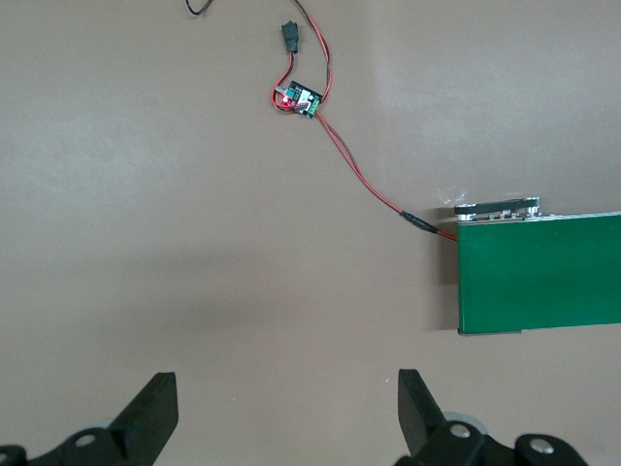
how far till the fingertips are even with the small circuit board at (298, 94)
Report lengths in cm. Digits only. 38.3
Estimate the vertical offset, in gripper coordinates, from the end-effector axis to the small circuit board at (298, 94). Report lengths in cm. up by 22.9
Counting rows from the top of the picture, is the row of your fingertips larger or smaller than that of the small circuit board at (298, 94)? larger
